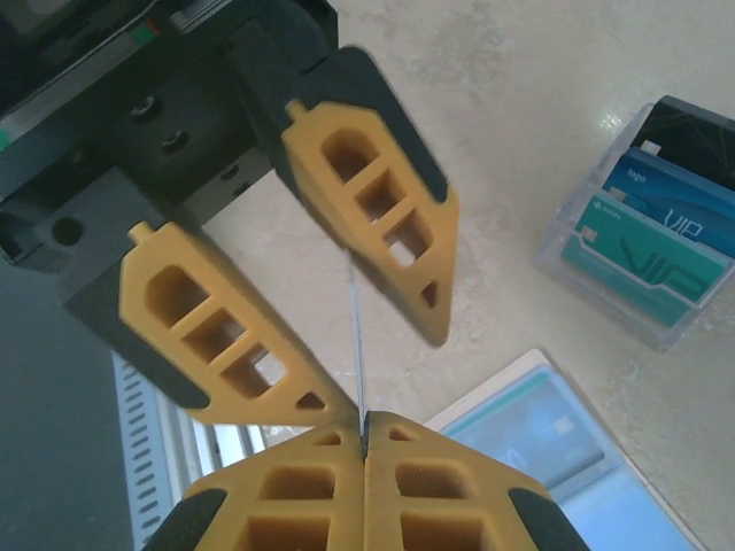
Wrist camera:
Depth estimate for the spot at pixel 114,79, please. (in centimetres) 8.9 cm
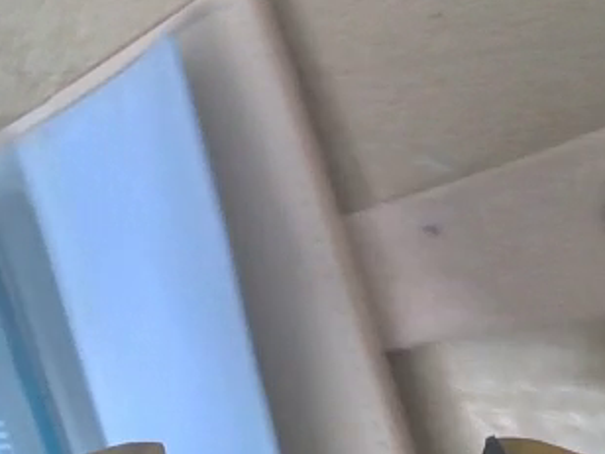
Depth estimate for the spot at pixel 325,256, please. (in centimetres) 12.8 cm
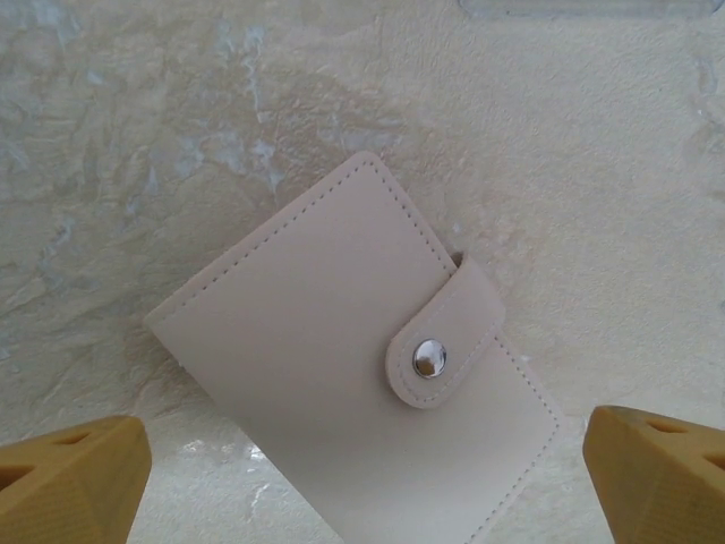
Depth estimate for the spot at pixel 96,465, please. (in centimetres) 7.9 cm
